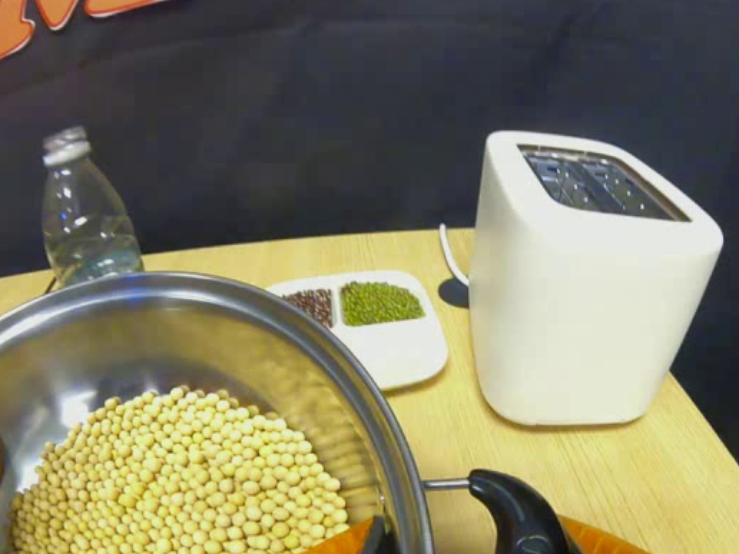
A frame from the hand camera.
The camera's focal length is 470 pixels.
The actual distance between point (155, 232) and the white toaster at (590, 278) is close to 52.3 centimetres.
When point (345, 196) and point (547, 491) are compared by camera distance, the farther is point (345, 196).
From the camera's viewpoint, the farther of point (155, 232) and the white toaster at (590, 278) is point (155, 232).
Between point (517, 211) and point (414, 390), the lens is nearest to point (517, 211).
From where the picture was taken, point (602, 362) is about 19.6 centimetres away.
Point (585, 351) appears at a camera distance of 19.4 centimetres.
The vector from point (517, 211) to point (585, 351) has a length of 7.8 centimetres.
